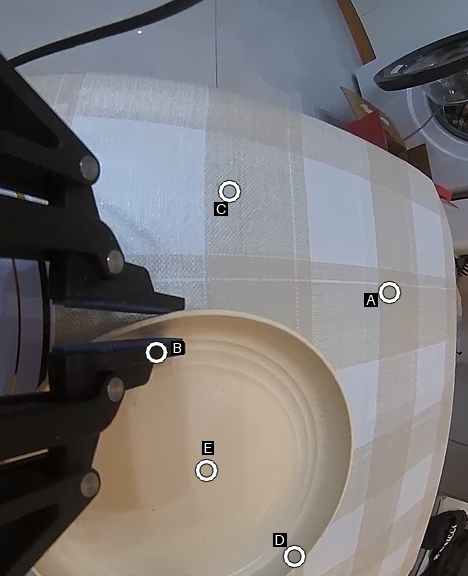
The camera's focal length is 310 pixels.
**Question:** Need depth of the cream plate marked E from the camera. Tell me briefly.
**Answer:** I'd estimate 14.4 centimetres.

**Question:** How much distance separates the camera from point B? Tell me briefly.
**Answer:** 9.9 centimetres, roughly.

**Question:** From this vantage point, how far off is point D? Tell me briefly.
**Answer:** It's 14.5 centimetres away.

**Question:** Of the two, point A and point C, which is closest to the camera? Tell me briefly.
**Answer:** It's point C.

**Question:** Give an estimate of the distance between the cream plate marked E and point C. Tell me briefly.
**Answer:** Best guess: 15.5 centimetres.

